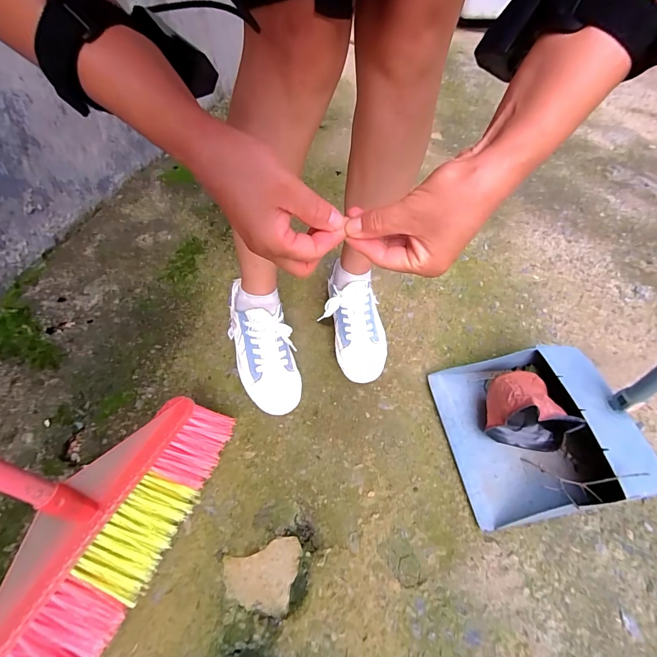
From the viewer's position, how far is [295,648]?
396 mm

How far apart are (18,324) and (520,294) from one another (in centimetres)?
96.8

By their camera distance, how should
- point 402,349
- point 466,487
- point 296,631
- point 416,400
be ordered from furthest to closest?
point 402,349, point 416,400, point 466,487, point 296,631

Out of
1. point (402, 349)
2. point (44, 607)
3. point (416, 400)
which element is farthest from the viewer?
point (402, 349)

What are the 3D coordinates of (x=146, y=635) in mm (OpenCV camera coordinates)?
(-210, 355, 396)

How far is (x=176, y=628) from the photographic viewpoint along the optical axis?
0.400m

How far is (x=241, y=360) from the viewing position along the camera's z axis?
1.897 ft

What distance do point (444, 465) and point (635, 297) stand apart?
61.3cm

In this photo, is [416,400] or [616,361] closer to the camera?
[416,400]

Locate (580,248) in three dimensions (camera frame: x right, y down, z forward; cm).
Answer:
(61.8, -19.6, 84.0)

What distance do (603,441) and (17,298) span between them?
97.3 cm

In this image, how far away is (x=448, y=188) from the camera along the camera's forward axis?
22.4 centimetres

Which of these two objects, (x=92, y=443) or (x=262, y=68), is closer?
(x=262, y=68)

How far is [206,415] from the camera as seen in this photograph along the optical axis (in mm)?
474

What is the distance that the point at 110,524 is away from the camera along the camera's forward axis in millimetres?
379

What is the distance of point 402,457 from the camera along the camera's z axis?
1.747ft

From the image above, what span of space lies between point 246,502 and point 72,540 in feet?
0.653

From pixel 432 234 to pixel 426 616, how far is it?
0.454 metres

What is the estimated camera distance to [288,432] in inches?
21.69

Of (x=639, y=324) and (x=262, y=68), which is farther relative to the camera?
(x=639, y=324)

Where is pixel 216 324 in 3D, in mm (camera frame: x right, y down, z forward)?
(-215, -7, 660)

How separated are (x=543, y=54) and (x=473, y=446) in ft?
1.582

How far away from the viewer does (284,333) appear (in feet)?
1.884
